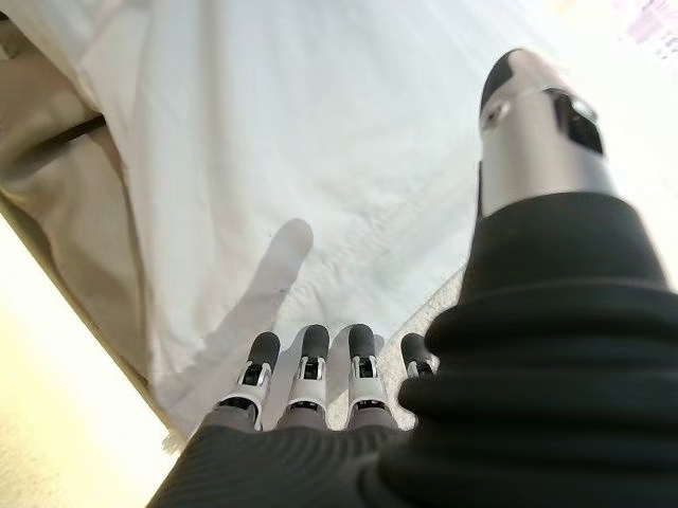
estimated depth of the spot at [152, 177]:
21.3cm
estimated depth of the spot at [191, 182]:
21.8cm
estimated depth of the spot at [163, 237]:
21.8cm
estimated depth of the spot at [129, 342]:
30.3cm
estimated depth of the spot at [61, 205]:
28.5cm
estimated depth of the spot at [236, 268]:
21.9cm
